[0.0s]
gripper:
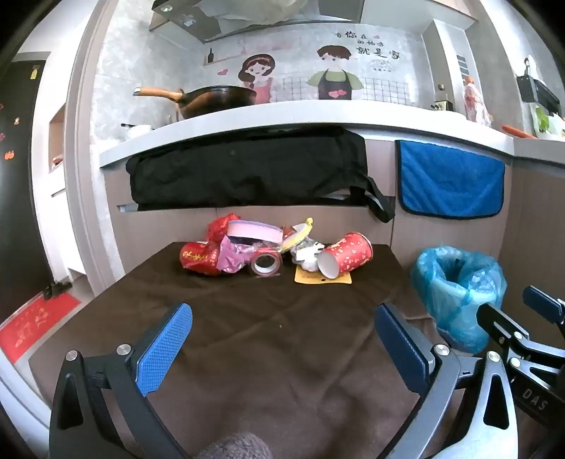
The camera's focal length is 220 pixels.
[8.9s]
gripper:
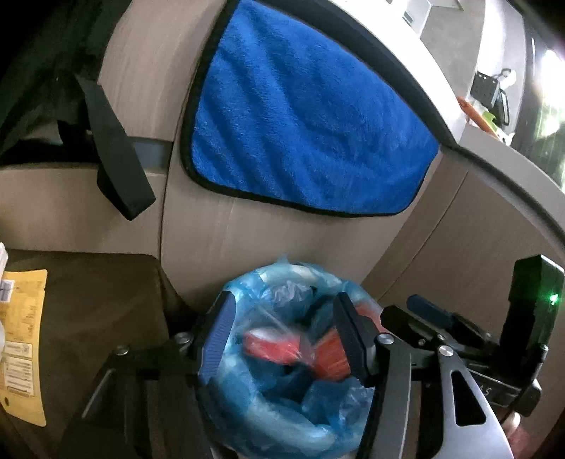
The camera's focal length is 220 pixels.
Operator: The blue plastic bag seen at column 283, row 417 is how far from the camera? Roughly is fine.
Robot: About 120 mm
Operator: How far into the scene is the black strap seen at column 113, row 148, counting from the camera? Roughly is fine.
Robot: About 99 mm
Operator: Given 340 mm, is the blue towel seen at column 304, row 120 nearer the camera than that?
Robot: Yes
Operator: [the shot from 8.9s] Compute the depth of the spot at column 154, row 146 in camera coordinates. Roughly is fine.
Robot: About 138 mm
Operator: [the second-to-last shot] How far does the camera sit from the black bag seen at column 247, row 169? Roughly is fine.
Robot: About 476 mm
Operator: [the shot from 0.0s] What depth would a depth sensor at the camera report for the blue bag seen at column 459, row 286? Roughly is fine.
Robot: About 282 mm
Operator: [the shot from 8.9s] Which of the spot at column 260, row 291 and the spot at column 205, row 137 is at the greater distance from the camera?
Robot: The spot at column 260, row 291
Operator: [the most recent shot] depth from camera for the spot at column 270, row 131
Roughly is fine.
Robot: About 158 mm
